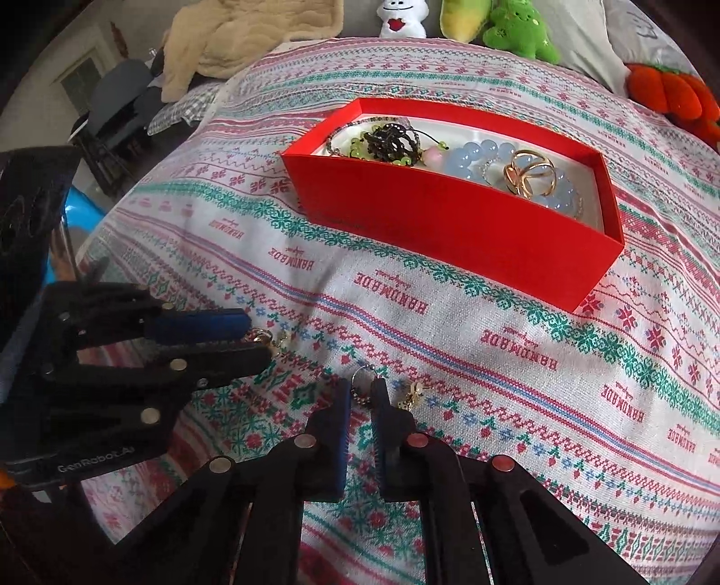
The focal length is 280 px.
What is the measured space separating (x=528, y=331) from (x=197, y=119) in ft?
3.09

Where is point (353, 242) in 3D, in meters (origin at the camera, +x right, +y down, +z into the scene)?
(-0.005, -0.045, 0.164)

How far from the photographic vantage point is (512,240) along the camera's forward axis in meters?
0.11

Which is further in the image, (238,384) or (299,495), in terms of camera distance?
(238,384)

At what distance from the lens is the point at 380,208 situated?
0.14m

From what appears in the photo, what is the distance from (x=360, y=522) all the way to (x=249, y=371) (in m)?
0.09

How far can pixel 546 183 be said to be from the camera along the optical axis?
118 millimetres

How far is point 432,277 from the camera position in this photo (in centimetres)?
14.0

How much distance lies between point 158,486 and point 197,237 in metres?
0.18

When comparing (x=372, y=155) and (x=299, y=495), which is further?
(x=372, y=155)

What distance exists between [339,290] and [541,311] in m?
0.11

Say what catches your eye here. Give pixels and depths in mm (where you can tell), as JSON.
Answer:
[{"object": "small gold earring", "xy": [263, 335]}, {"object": "dark chair", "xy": [112, 112]}, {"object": "red box", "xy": [450, 234], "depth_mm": 128}, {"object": "silver beaded earring", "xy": [361, 383], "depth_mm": 125}, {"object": "beige blanket", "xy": [234, 40]}]

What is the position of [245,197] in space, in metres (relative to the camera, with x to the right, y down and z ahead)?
(-0.096, -0.099, 0.202)

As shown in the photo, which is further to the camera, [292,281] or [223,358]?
[292,281]

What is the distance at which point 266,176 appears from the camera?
20.7 cm

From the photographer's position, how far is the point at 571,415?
96 millimetres

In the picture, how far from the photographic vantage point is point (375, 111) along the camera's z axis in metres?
0.17

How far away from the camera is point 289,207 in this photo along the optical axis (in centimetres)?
19.1
